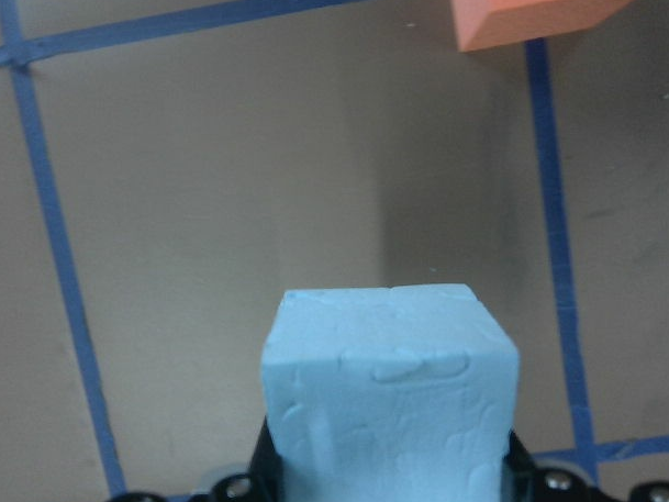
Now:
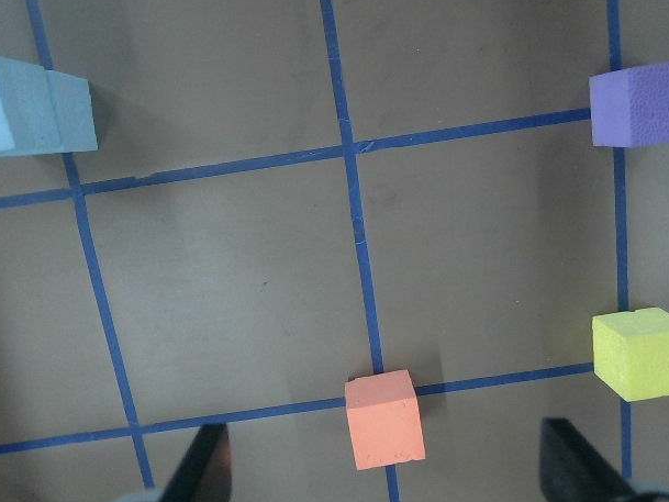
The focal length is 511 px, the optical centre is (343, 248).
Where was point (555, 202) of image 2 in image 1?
out of view
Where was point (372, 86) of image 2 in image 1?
[631, 352]
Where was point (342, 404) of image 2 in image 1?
out of view
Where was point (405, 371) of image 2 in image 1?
out of view
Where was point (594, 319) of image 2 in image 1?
out of view
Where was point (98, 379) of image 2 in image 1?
out of view
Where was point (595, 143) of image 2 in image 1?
out of view
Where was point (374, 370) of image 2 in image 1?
out of view
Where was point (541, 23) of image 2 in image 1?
out of view
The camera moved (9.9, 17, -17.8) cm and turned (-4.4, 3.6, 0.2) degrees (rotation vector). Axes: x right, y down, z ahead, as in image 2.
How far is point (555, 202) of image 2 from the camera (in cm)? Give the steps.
Same point in image 1: out of view, so can't triangulate
Depth ≈ 46.0 cm
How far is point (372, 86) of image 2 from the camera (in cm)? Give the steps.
Same point in image 1: (631, 352)
Lens distortion: small
Corrected for the turn = (631, 352) rotated by (4.4, -3.6, -0.2) degrees = (587, 308)
Shift in y = 308 - 86 = 222 px
Pixels from centre = 308 - 248 = 60 px
Depth = (focal length * move down - pixels from centre * move ahead) / shift = (511 * 17 - 60 * (-17.8)) / 222 = (8687 - (-1068)) / 222 = 9755 / 222 = 43.9 cm
